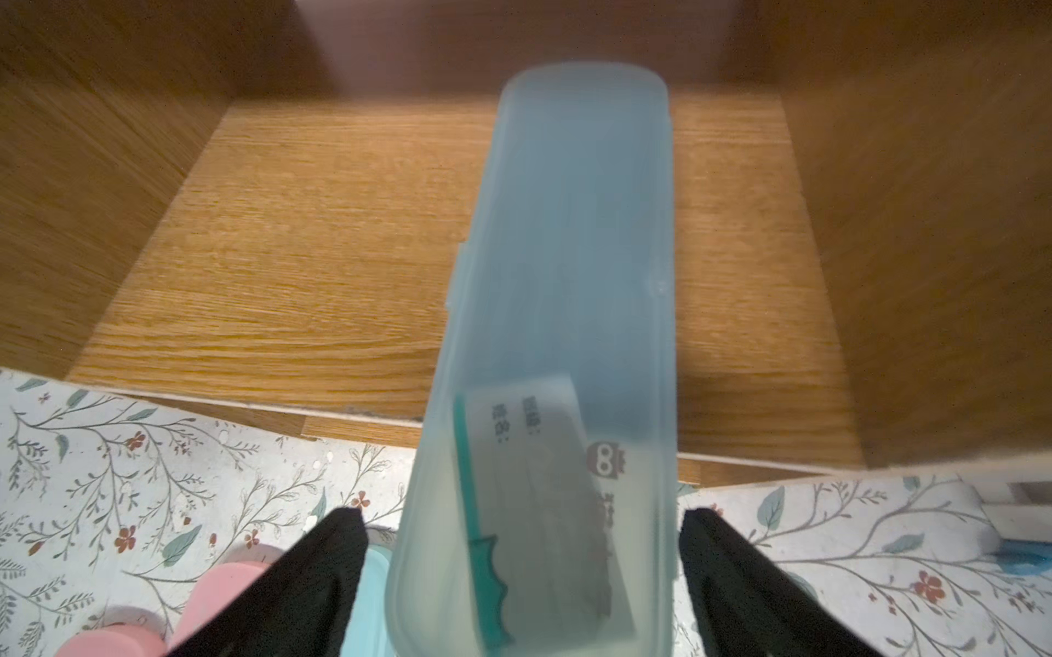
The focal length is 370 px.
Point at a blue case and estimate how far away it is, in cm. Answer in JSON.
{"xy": [535, 564], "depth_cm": 9.4}
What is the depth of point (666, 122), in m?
0.149
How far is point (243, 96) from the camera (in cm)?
22.0
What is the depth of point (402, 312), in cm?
15.1
